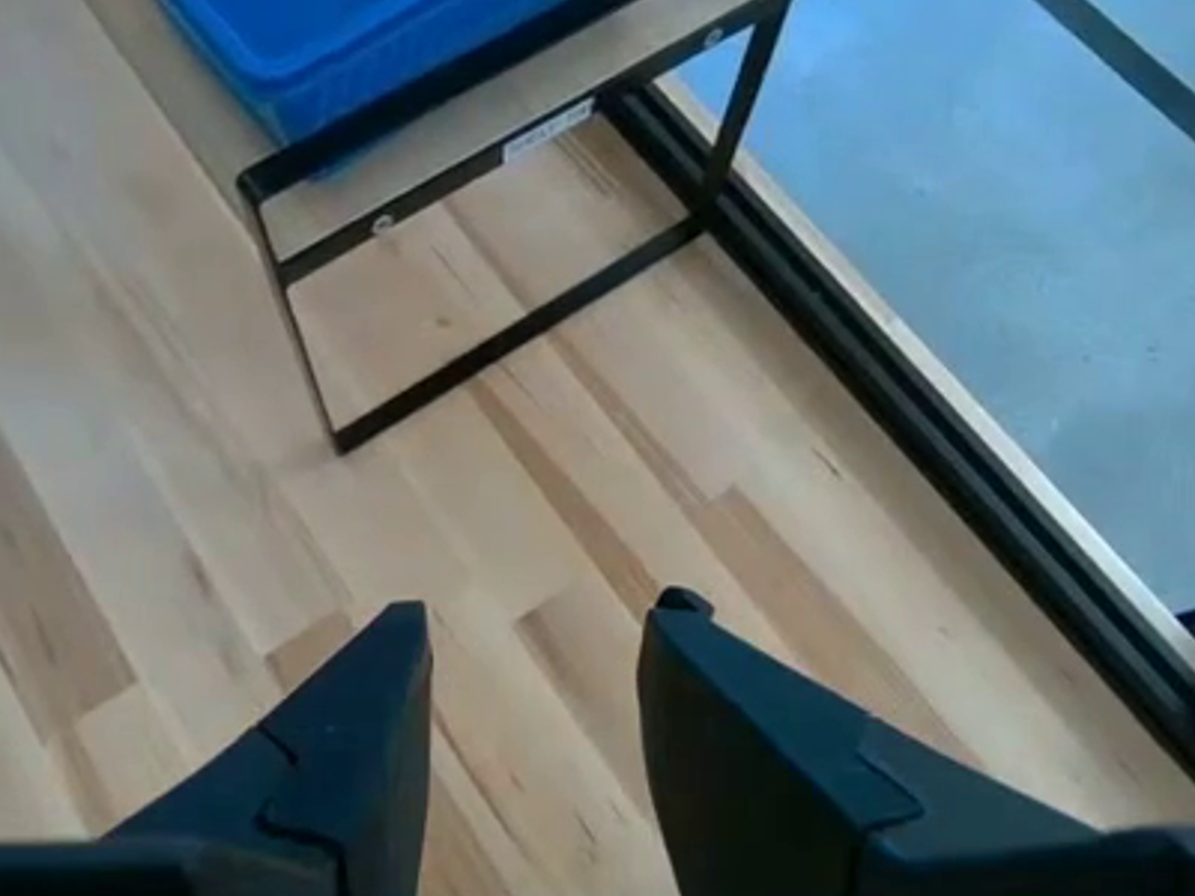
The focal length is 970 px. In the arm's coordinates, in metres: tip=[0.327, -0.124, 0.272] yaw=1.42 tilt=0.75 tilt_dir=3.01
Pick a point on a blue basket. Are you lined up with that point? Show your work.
Blue basket: pixel (333, 55)
Where the gripper would land if lowered vertically: (496, 804)
Error right in the picture ≈ -0.041 m
Error up in the picture ≈ 0.153 m
Picture right, in the arm's axes = (cos(yaw), sin(yaw)) = (cos(1.42), sin(1.42)) = (0.150, 0.989)
Picture up, in the arm's axes = (-sin(yaw), cos(yaw)) = (-0.989, 0.150)
Move = error right × picture right + error up × picture up = -0.041 × (0.150, 0.989) + 0.153 × (-0.989, 0.150) = (-0.157, -0.018) m
New position = tip + move = (0.327, -0.124) + (-0.157, -0.018) = (0.170, -0.142) m
Length of the move = √((-0.157)² + (-0.018)²) = 0.158 m
Lined up (within 0.02 m)? 0.158 ≥ 0.02, so no
